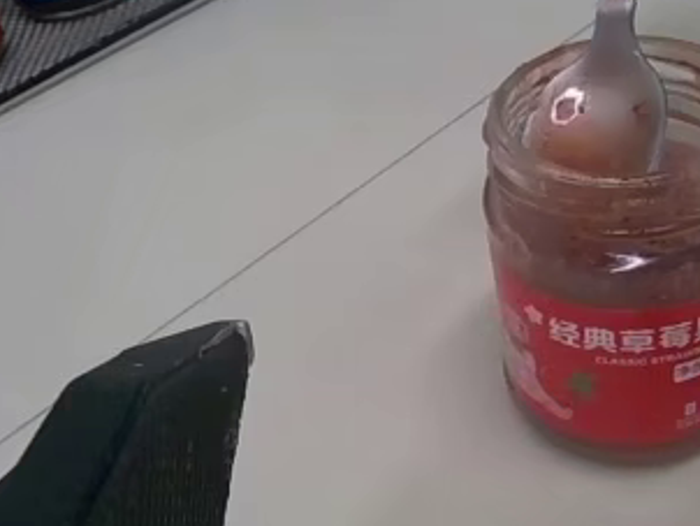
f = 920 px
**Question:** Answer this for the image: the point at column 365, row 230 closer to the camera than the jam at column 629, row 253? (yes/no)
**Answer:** No.

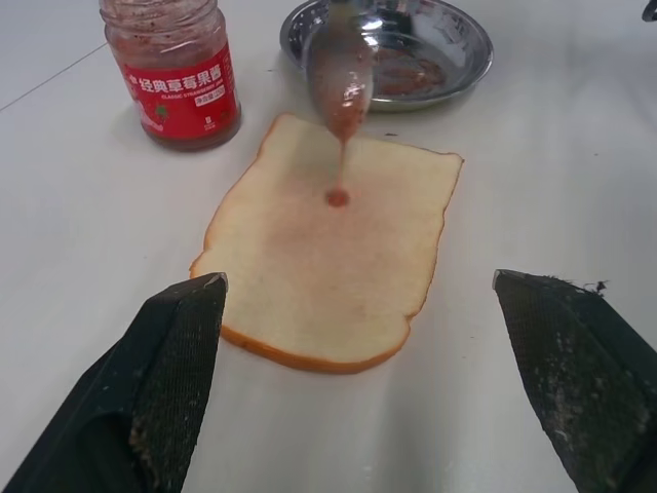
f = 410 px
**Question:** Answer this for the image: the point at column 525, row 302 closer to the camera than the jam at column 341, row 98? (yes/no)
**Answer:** Yes.

